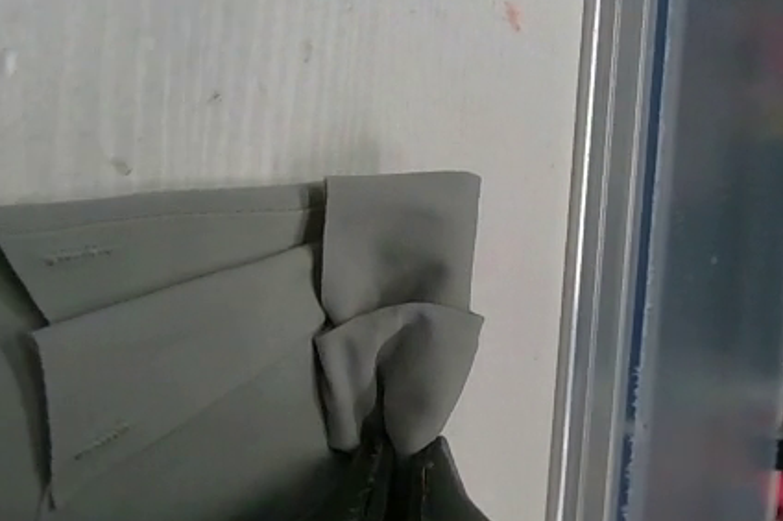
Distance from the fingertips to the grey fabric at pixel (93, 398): 7 cm.
